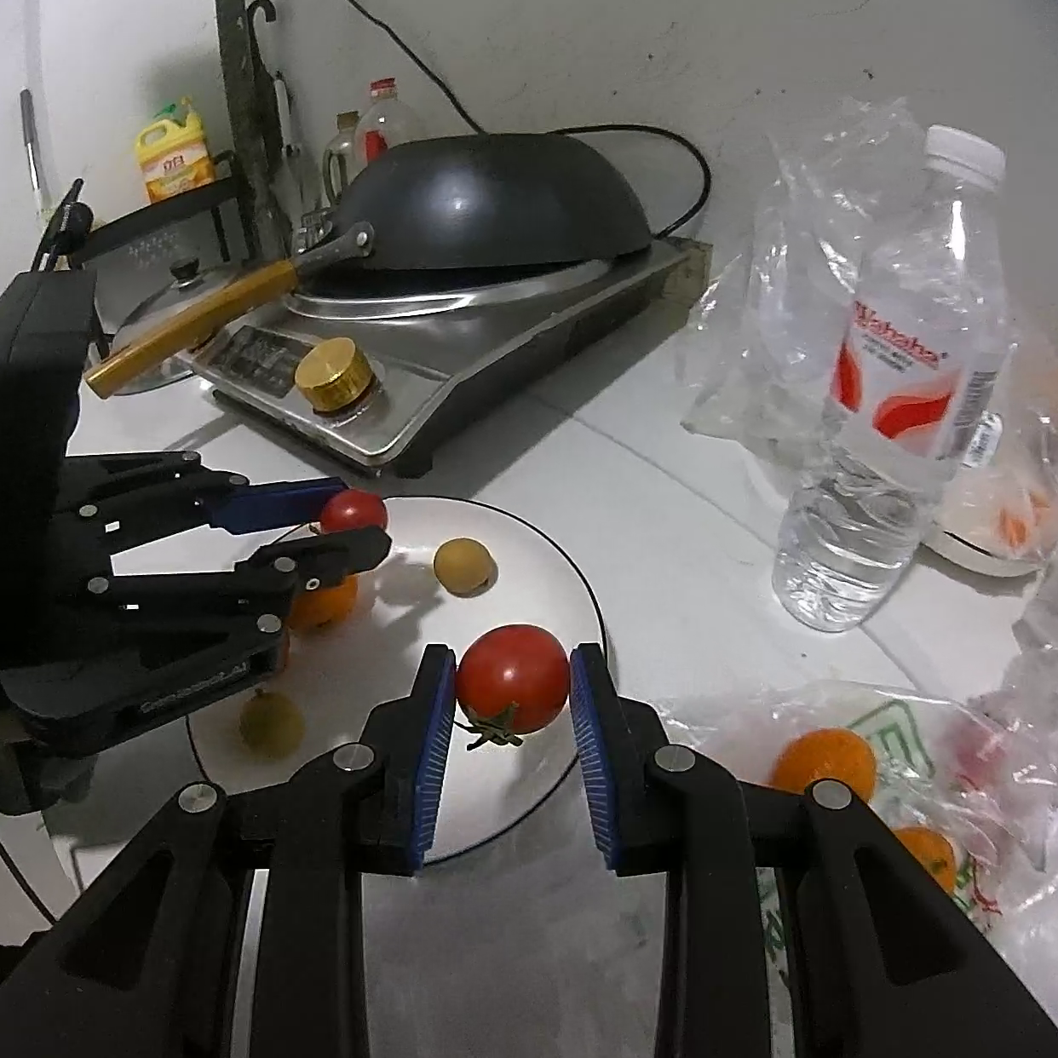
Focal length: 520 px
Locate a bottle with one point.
(894, 407)
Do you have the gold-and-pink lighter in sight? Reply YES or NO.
NO
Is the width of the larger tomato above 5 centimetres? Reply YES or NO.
NO
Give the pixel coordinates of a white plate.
(570, 577)
